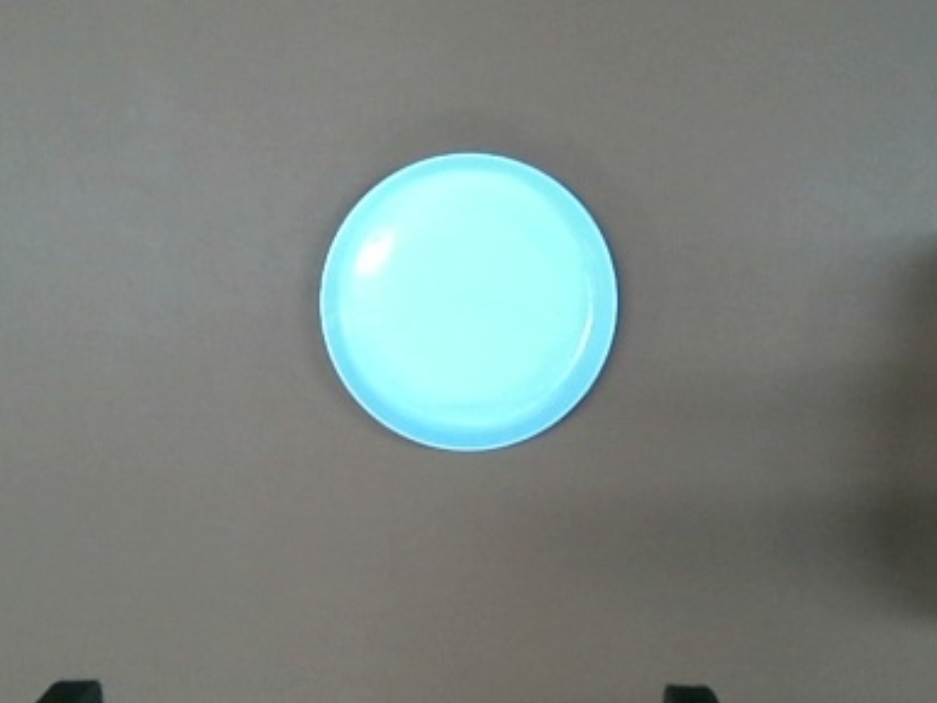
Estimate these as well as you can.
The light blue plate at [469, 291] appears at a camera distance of 0.604 m.
